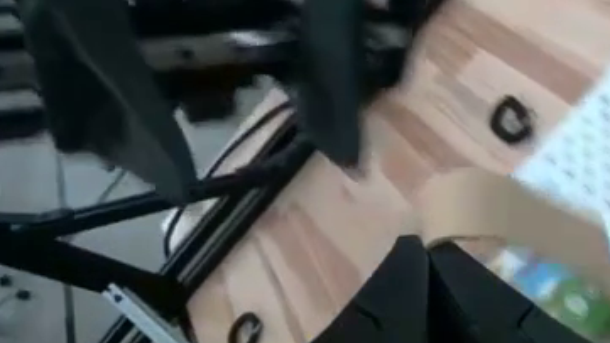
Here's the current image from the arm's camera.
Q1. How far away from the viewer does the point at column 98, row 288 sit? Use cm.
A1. About 69.8 centimetres.

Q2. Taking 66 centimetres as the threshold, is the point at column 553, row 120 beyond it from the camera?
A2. No.

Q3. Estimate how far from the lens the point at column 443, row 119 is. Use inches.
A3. About 23.0 inches.

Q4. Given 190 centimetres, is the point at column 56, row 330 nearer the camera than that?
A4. No.

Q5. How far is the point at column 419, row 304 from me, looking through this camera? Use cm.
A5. About 7.3 centimetres.

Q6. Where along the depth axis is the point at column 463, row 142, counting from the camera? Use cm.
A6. About 55.1 centimetres.

